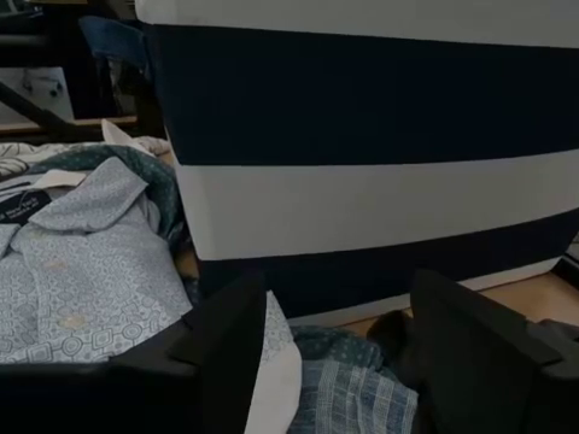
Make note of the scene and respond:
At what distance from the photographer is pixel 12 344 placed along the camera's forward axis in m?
0.191

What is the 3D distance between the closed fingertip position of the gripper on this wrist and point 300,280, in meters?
0.151

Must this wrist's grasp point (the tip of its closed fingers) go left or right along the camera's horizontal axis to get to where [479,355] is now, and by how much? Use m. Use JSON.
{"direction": "right", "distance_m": 0.022}

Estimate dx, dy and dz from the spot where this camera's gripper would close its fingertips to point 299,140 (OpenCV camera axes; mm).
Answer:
(-9, -57, 85)

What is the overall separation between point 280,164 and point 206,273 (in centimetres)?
8.2

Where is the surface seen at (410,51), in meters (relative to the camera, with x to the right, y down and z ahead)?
(0.057, -0.078, 0.181)

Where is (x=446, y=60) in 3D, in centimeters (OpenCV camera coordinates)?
(7.8, -7.7, 19.0)

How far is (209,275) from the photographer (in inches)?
9.19

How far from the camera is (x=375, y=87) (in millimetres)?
188

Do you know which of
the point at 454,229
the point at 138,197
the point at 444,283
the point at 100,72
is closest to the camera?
the point at 444,283

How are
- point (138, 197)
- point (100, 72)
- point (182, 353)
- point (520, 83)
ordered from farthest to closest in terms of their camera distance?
point (100, 72) → point (138, 197) → point (520, 83) → point (182, 353)

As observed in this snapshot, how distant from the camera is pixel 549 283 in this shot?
370mm

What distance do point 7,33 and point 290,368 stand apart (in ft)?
3.796

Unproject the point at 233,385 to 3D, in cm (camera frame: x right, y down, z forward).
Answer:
(-1.1, 3.2, 7.5)

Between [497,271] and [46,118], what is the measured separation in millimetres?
705

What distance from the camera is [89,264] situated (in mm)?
274

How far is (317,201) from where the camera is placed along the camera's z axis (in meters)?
0.221

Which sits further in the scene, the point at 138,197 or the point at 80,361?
the point at 138,197

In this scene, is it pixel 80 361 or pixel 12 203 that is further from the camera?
pixel 12 203

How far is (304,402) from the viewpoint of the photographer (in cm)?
20.8

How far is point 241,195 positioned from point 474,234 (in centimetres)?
18.4

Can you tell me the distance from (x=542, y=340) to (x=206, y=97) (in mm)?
147

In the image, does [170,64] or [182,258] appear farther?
[182,258]

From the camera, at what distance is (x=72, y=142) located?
68.5cm

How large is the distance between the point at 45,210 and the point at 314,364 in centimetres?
26.5

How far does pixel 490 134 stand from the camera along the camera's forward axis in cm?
22.7

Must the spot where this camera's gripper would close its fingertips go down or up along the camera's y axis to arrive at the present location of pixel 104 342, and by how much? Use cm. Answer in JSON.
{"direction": "down", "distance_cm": 4.4}
